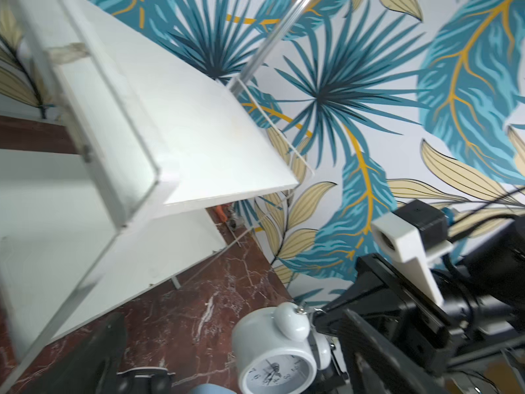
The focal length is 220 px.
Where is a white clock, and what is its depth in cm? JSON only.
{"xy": [261, 364], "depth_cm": 22.8}
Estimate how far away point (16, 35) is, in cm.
39.7
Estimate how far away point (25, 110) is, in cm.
49.2
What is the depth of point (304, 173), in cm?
76.1
